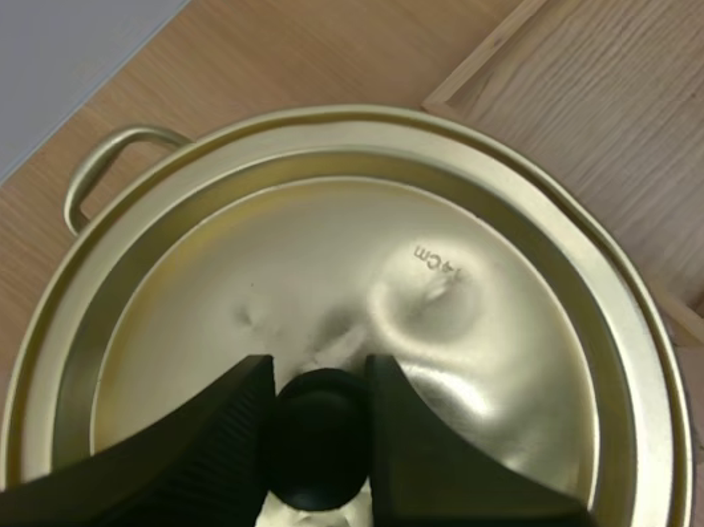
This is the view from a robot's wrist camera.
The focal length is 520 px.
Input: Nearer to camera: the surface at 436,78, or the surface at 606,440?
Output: the surface at 606,440
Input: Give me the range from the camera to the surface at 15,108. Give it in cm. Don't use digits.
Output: twenty-nine centimetres
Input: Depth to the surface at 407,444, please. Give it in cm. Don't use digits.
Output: eight centimetres
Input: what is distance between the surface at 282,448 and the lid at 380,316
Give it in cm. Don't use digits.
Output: four centimetres
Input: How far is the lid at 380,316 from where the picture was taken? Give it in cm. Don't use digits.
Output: fourteen centimetres
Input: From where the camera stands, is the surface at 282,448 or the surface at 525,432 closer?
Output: the surface at 282,448
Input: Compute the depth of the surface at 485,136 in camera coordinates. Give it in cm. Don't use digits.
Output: thirteen centimetres
